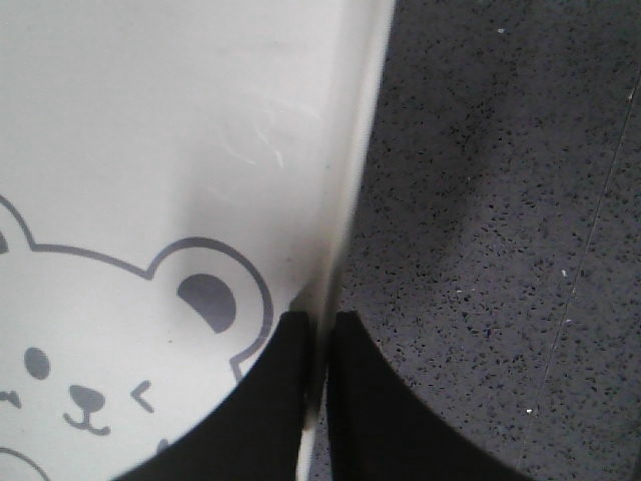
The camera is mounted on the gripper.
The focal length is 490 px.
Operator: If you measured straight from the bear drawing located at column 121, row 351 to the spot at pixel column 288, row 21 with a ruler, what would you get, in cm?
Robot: 11.6 centimeters
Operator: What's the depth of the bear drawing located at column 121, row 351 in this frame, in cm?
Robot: 16.3 centimeters
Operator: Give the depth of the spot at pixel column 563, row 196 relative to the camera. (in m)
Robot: 0.255 meters
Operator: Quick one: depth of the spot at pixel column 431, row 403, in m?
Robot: 0.261 meters
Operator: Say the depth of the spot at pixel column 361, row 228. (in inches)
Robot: 10.7 inches
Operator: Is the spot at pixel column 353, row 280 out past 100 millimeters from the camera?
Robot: Yes
